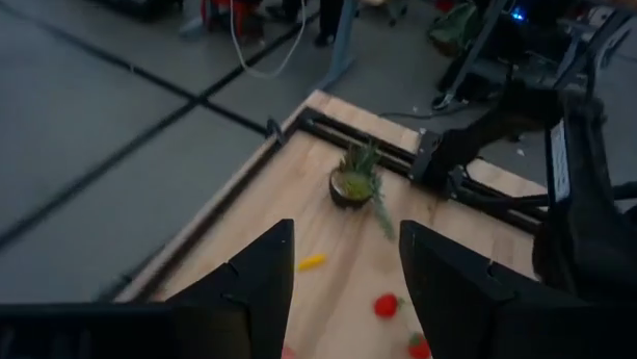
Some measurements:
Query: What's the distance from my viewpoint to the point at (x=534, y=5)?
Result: About 7.6 ft.
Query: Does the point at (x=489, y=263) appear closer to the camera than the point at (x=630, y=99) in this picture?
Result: Yep.
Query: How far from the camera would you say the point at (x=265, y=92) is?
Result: About 8.0 ft.
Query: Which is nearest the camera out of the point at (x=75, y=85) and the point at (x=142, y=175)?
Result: The point at (x=142, y=175).
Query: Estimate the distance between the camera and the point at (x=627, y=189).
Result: About 2.1 ft.
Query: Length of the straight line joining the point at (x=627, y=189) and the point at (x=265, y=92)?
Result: About 7.1 ft.
